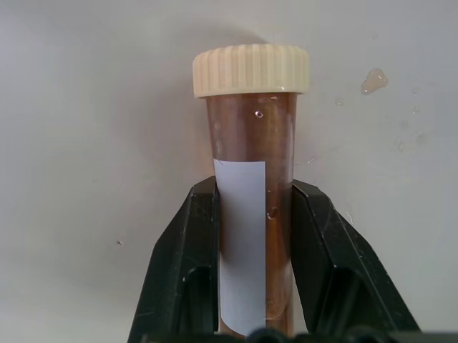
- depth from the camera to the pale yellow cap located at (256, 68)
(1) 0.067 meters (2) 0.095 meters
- 1
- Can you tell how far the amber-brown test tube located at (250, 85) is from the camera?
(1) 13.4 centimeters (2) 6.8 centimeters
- 2
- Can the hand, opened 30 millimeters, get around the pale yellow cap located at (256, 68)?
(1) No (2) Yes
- 2
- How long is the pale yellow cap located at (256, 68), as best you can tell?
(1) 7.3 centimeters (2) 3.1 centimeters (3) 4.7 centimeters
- 2
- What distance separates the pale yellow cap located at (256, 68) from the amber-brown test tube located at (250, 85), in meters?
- 0.004 meters
